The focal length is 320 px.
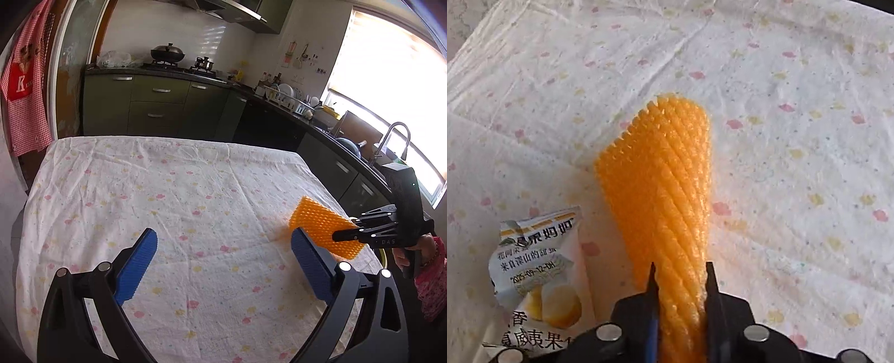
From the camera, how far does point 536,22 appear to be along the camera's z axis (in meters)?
0.325

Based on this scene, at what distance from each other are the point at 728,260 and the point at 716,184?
0.044 meters

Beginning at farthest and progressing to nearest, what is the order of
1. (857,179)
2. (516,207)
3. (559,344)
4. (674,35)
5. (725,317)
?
(674,35)
(516,207)
(857,179)
(559,344)
(725,317)

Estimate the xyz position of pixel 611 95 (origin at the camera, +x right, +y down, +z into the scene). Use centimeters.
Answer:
(-4.4, -6.4, 22.7)

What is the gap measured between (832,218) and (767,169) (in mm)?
46

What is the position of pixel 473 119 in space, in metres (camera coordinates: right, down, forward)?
(-0.188, -0.060, 0.256)

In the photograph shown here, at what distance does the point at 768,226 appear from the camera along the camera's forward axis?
0.155 m

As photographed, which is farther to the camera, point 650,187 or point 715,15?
point 715,15

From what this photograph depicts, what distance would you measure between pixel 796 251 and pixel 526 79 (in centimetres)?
26.6

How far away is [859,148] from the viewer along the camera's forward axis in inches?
6.61

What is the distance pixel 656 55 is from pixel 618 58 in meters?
0.034

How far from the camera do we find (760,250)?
15.0 centimetres

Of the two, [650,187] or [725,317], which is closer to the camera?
[725,317]

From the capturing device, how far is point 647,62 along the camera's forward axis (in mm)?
240

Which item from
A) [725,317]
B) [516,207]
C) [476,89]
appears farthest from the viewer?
[476,89]

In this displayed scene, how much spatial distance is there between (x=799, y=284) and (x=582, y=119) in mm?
178

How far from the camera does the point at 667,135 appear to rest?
5.56 inches

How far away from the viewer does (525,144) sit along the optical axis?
220 millimetres

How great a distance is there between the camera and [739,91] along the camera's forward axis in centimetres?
20.7

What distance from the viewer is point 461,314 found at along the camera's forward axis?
159mm

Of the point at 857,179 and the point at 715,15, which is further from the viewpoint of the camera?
the point at 715,15

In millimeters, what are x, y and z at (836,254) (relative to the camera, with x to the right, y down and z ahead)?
(83, 36, 140)

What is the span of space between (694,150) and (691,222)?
3.5 cm
